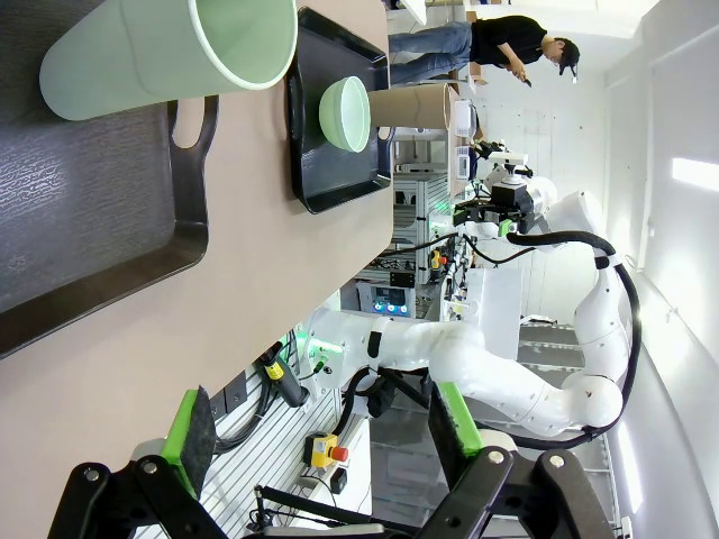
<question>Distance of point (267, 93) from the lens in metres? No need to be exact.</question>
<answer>Roughly 0.45 m</answer>
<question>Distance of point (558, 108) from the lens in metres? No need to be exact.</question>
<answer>Roughly 4.24 m</answer>
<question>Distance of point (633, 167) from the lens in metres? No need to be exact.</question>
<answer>Roughly 3.35 m</answer>
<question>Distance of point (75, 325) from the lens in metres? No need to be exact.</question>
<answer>Roughly 0.25 m</answer>
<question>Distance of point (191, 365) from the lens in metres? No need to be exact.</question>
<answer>Roughly 0.38 m</answer>
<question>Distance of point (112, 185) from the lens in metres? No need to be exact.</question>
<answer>Roughly 0.27 m</answer>
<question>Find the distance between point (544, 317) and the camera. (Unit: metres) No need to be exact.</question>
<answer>Roughly 4.83 m</answer>
